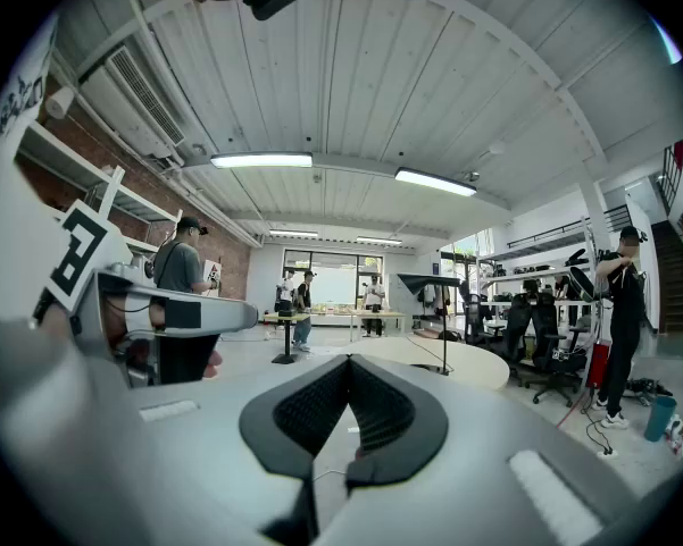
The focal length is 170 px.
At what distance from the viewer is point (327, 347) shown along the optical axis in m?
2.835

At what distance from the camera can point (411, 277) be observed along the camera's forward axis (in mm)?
670

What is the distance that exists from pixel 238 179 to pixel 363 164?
182.8 cm

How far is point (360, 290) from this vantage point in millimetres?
4399

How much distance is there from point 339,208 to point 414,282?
103.14 inches

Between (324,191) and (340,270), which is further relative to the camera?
(340,270)

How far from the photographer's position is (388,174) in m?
1.723

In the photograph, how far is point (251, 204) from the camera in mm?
2819

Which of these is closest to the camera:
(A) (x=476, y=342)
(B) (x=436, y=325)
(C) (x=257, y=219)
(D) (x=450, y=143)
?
(D) (x=450, y=143)

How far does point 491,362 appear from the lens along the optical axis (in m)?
0.619

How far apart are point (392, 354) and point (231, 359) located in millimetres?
2196

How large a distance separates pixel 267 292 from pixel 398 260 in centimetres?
357.3

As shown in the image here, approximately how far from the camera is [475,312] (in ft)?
5.957

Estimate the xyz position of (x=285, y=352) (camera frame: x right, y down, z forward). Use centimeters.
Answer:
(-77.7, 109.7, 220.1)

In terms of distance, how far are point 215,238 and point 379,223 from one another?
3.361m

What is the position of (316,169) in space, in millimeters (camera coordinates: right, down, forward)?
(-328, -1314, 1985)

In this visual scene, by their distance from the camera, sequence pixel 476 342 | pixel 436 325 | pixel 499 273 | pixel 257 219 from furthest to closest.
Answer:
pixel 436 325
pixel 257 219
pixel 499 273
pixel 476 342

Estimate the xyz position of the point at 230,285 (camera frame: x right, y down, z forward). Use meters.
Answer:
(-2.628, 0.291, 3.678)

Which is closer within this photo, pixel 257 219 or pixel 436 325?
pixel 257 219

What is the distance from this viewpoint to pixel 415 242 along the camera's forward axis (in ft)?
13.346

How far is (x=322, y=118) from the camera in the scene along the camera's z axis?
123.3cm

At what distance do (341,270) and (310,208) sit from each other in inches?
74.09

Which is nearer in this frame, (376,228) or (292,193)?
(292,193)
